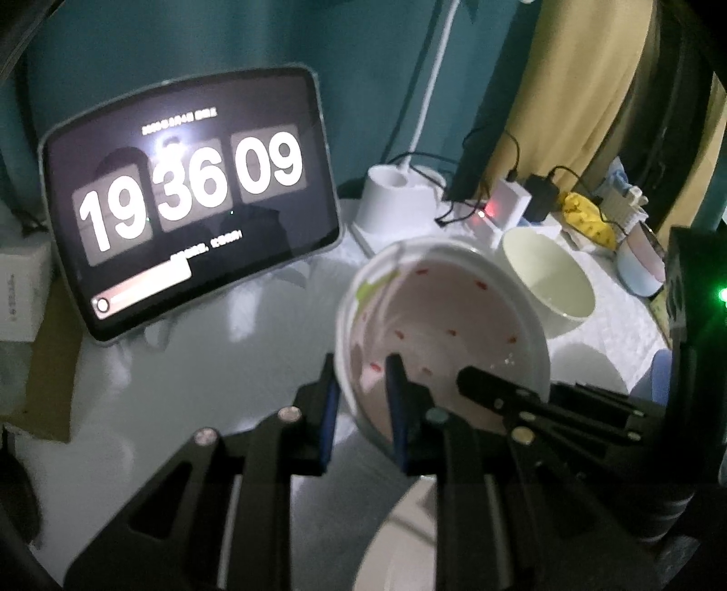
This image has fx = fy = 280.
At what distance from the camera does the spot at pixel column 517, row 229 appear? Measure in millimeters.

249 mm

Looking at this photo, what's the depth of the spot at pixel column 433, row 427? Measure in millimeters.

72 mm

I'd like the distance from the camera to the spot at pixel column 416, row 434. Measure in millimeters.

73 mm

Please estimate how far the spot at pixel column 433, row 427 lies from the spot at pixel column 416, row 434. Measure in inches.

0.2 in

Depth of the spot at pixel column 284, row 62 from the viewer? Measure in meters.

0.192 m

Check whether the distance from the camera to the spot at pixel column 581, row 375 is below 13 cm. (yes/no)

No

